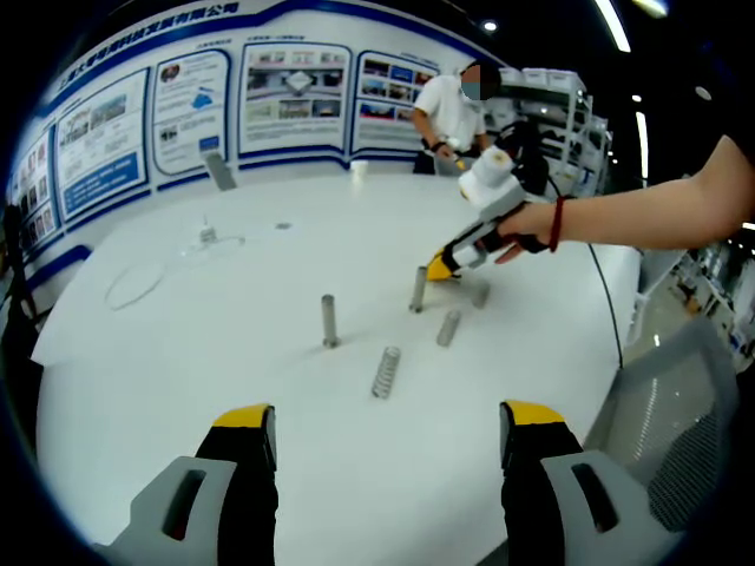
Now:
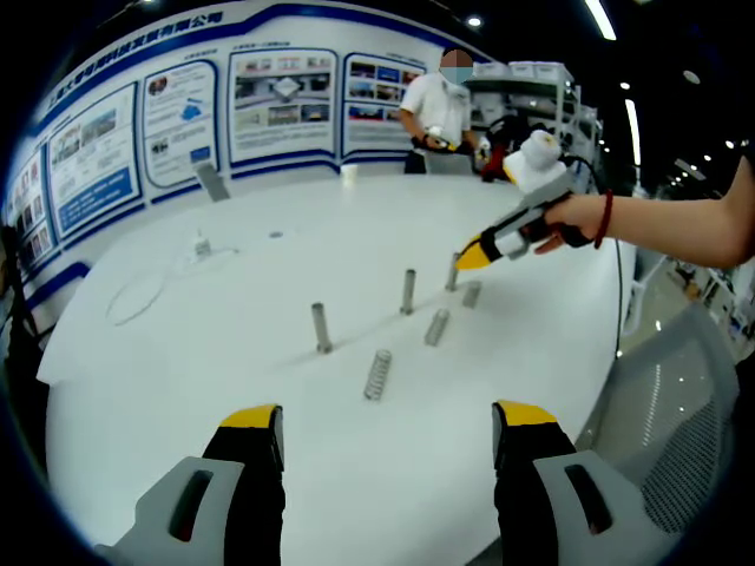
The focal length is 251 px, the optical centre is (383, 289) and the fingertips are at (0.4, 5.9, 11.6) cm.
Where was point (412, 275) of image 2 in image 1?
[424, 272]
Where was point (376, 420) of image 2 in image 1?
[381, 418]
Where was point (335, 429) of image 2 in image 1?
[339, 427]
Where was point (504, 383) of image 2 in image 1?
[514, 384]
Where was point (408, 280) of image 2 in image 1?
[420, 277]
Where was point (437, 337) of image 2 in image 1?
[448, 337]
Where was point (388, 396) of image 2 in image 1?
[396, 395]
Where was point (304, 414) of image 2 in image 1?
[308, 410]
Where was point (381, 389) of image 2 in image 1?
[389, 387]
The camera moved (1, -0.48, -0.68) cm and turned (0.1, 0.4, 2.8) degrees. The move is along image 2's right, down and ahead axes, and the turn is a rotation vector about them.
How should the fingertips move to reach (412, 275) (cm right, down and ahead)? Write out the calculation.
Match in image 1: (424, 272)
Lens distortion: small
Without the rotation = (424, 272) rotated by (-0.1, -0.4, -2.8) degrees = (421, 271)
Disparity in x = 421 − 412 = 9 px, too small to triangulate
Depth by eye ≈ 27.8 cm
Right of the camera = (x − centre x) × depth / focal length = (412 − 383) × 27.8 / 251 = 3.2 cm
Down from the camera = (y − centre y) × depth / focal length = (275 − 289) × 27.8 / 251 = -1.6 cm
Offset = (right, down, depth) − fingertips = (3.2, -1.6, 27.8) − (0.4, 5.9, 11.6) = (2.8, -7.5, 16.2) cm
Between the fingers? no
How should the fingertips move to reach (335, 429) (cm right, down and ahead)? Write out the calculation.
Match in image 1: (339, 427)
Lens distortion: too large to triangulate
Depth by eye ≈ 18.1 cm
Right of the camera ≈ -4.0 cm
Down from the camera ≈ 11.6 cm
Offset = (right, down, depth) − fingertips = (-4.0, 11.6, 18.1) − (0.4, 5.9, 11.6) = (-4.4, 5.7, 6.5) cm
Between the fingers? no
